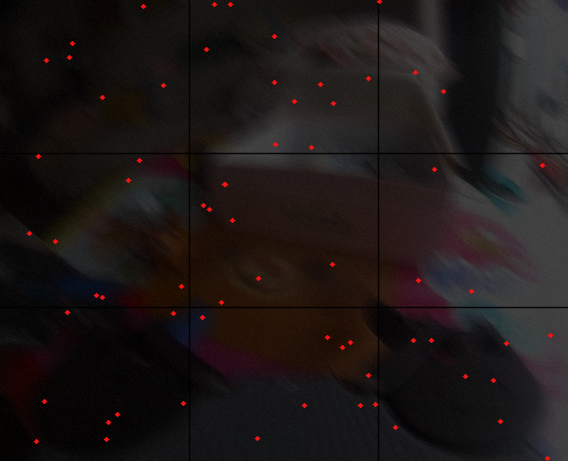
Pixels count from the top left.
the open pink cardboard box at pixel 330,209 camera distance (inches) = 7.5
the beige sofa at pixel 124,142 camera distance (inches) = 36.4
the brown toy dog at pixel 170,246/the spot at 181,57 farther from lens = spot at 181,57
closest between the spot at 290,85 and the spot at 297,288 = spot at 297,288
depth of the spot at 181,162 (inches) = 15.7
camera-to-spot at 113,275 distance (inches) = 8.2
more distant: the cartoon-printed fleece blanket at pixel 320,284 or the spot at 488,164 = spot at 488,164
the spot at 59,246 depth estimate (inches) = 10.0
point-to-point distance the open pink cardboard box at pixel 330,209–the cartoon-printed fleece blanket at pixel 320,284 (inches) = 2.2
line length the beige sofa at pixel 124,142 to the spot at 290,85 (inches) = 33.8
